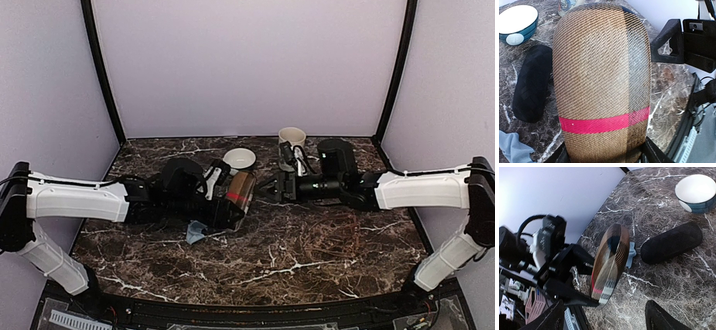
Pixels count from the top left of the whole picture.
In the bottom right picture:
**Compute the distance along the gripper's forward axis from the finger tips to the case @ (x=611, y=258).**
about 2.7 cm

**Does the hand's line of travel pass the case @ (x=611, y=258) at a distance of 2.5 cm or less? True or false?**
false

